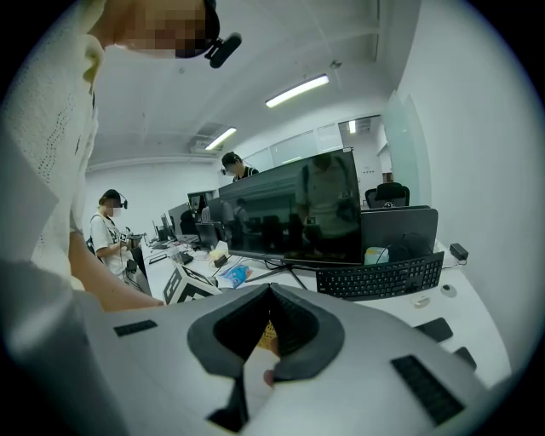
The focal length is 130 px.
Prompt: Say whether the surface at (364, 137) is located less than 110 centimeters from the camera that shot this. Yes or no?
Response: No.

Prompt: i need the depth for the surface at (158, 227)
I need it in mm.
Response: About 2316 millimeters.

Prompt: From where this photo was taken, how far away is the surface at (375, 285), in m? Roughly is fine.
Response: Approximately 0.30 meters.

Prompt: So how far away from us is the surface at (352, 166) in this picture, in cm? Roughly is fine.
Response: The camera is 31 centimeters from the surface at (352, 166).

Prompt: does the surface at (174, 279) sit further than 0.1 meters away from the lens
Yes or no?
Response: Yes.

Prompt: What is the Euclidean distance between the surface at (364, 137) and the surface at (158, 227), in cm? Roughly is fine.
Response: Looks like 482 centimeters.

